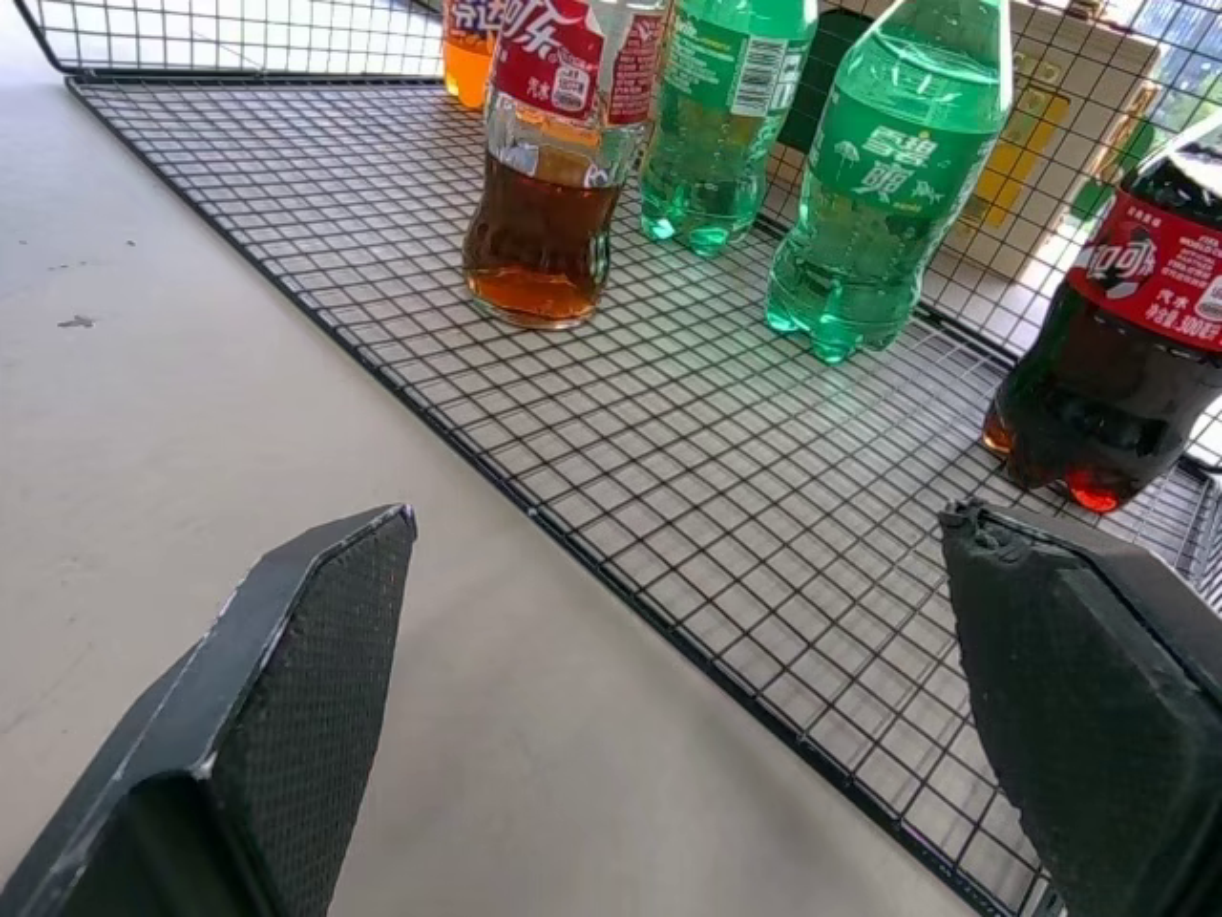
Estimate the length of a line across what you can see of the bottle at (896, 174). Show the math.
True size ≈ 6.3 cm
Endpoints: (811, 145), (965, 198)
Size in the image = √((965 − 811)² + (198 − 145)²) = 163 px
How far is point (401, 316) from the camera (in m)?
0.25
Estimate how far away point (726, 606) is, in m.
0.18
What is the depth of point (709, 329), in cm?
30.3
